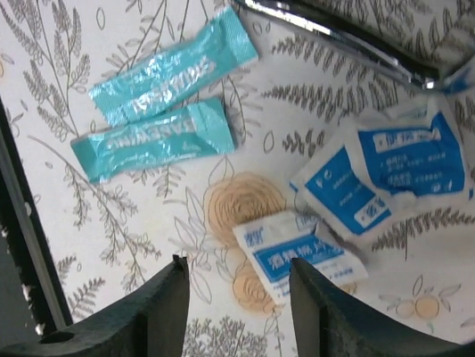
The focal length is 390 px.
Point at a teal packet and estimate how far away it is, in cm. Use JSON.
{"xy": [183, 69], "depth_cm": 16.1}
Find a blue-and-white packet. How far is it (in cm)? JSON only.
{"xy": [277, 238], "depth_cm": 18.6}
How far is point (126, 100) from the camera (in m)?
0.173
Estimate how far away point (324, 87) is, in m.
0.159
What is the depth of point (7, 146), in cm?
19.7
